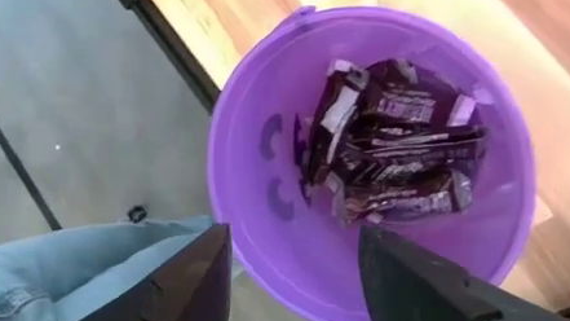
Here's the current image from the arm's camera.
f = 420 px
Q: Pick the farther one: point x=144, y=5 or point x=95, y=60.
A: Point x=95, y=60
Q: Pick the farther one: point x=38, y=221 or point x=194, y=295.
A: Point x=38, y=221
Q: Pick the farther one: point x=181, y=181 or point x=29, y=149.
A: Point x=29, y=149
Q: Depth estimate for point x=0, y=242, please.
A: 2.07 metres
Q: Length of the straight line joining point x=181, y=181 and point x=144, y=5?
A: 1.14 metres
